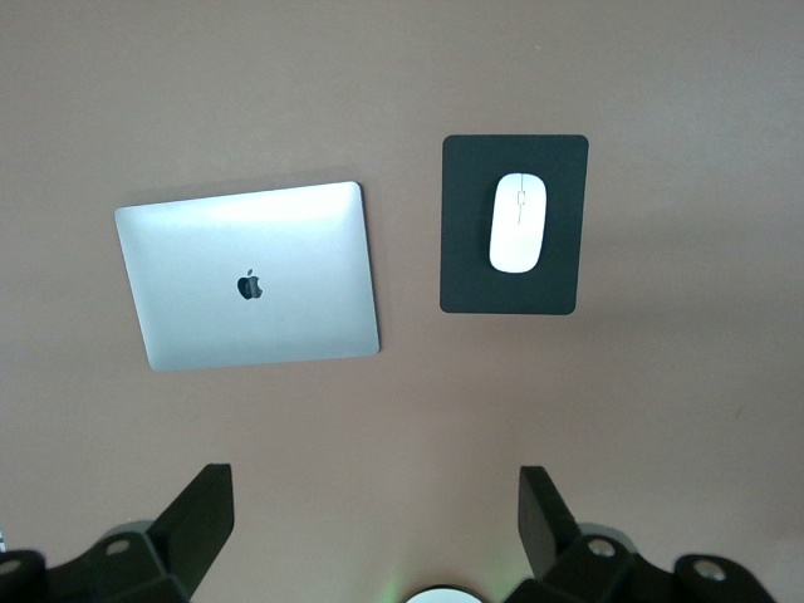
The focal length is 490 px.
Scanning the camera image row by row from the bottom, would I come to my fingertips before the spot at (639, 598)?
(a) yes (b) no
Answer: (b)
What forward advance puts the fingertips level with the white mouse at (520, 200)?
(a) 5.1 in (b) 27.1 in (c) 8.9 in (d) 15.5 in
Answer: (d)
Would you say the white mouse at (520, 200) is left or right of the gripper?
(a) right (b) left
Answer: (a)
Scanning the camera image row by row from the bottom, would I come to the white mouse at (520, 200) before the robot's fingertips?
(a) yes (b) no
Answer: (b)
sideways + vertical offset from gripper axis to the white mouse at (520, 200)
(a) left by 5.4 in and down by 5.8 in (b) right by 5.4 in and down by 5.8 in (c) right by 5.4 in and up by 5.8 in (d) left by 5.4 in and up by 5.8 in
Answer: (c)
